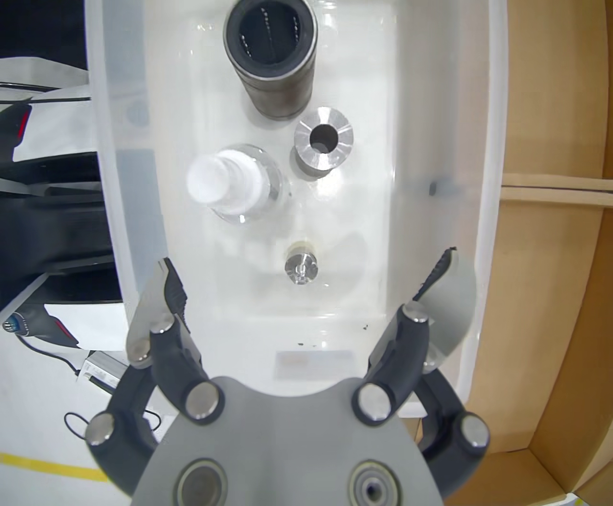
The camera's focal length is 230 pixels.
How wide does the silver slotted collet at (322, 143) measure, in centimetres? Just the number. 3.9
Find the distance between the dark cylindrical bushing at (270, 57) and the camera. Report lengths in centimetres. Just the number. 15.2
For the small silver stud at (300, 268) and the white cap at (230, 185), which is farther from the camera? small silver stud
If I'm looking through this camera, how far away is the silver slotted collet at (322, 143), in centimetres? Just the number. 15.8
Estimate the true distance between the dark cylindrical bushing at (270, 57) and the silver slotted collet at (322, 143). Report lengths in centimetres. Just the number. 6.8
